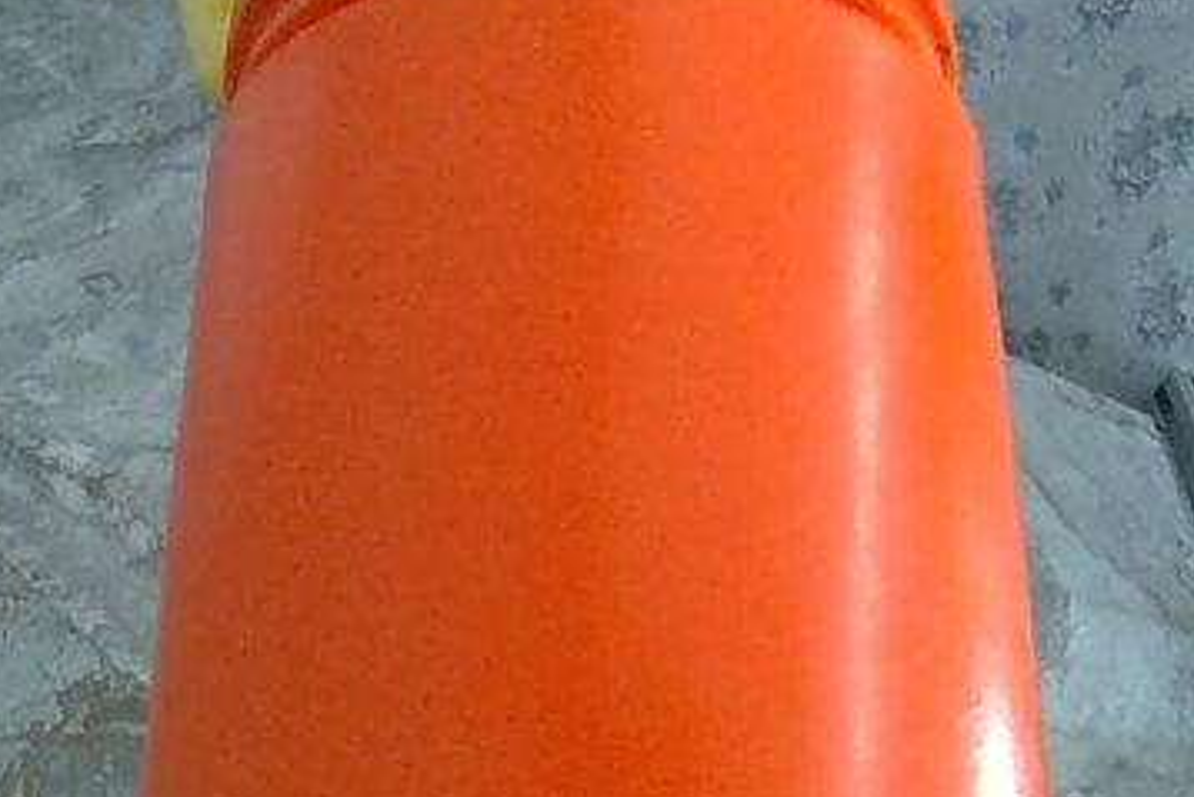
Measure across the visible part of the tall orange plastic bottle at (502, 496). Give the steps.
Real size ≈ 4.6 cm
Edge pixels: (178, 496), (1015, 496)
Size in the image = 1015 - 178 = 837 px
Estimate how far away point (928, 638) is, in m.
0.064
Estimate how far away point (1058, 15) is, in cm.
61.8
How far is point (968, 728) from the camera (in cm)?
6.4
